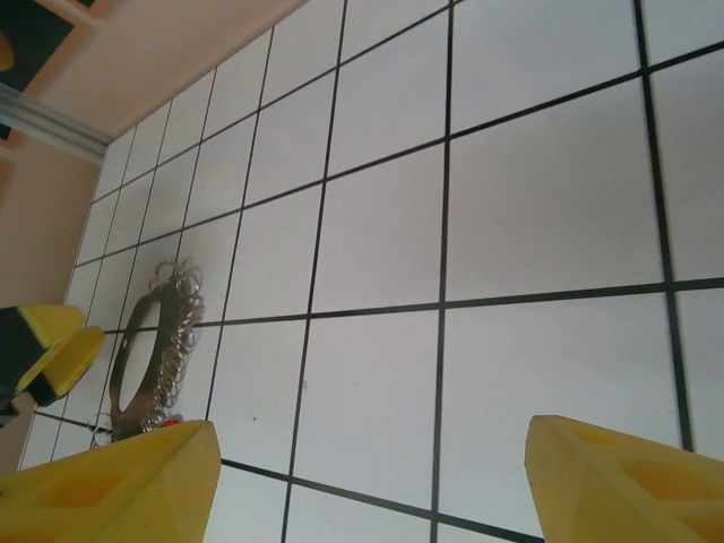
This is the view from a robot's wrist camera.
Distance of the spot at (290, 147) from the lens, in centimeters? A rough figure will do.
About 36 cm.

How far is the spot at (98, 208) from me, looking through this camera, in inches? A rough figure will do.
About 25 in.

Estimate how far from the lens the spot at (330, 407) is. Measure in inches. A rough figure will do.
About 10 in.

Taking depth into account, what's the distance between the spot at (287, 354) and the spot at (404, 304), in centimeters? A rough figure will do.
About 10 cm.

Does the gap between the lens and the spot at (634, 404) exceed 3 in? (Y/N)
Y.

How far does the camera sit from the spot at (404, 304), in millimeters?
About 250 mm.

